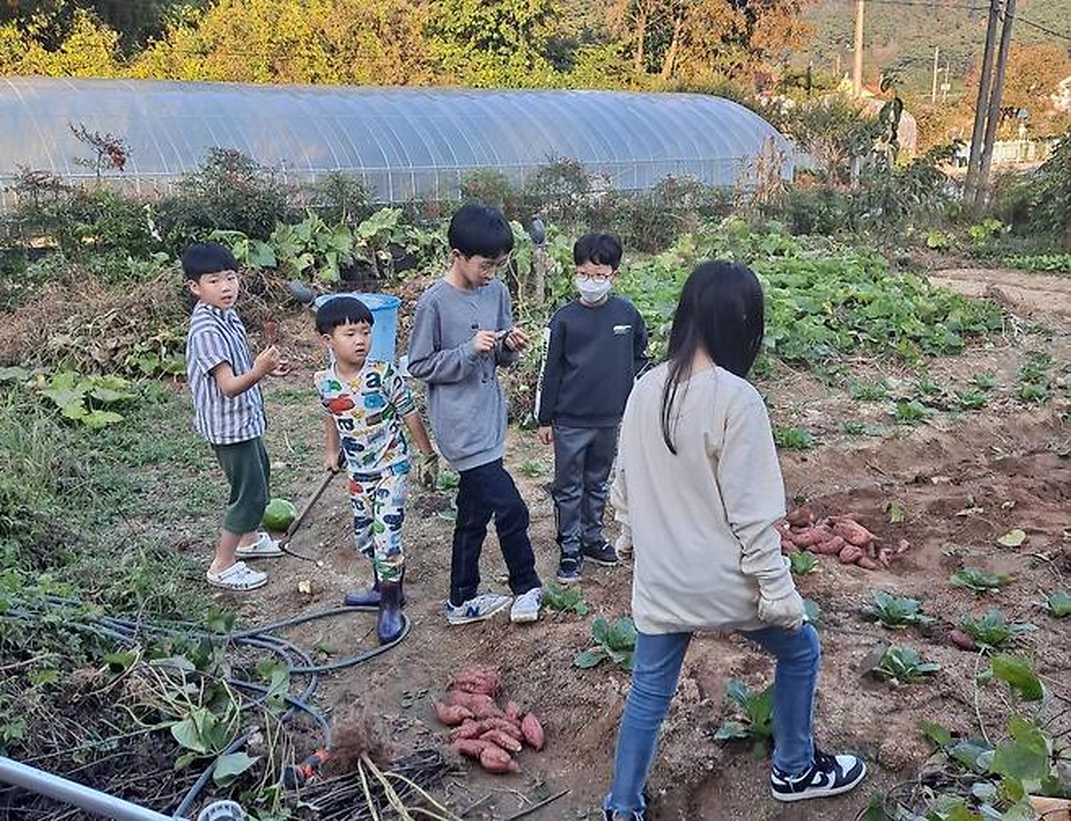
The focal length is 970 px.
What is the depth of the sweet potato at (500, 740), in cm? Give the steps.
Endpoints: (484, 732), (522, 748)
True span ≈ 13.2 cm
Span in the image = √((522 − 484)² + (748 − 732)²) = 41 px
Depth = focal length × true span ÷ span in the image = 970 × 13.2 ÷ 41 = 312.3 cm
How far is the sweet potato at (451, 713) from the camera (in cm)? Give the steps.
Endpoints: (434, 710), (472, 716)
True span ≈ 13.2 cm
Span in the image = √((472 − 434)² + (716 − 710)²) = 38 px
Depth = focal length × true span ÷ span in the image = 970 × 13.2 ÷ 38 = 336.9 cm
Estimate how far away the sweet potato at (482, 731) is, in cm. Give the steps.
Endpoints: (451, 731), (522, 735)
True span ≈ 23.5 cm
Span in the image = √((522 − 451)² + (735 − 731)²) = 71 px
Depth = focal length × true span ÷ span in the image = 970 × 23.5 ÷ 71 = 321.1 cm
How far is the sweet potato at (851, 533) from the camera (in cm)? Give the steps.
Endpoints: (836, 520), (869, 545)
True span ≈ 19.6 cm
Span in the image = √((869 − 836)² + (545 − 520)²) = 41 px
Depth = focal length × true span ÷ span in the image = 970 × 19.6 ÷ 41 = 463.7 cm
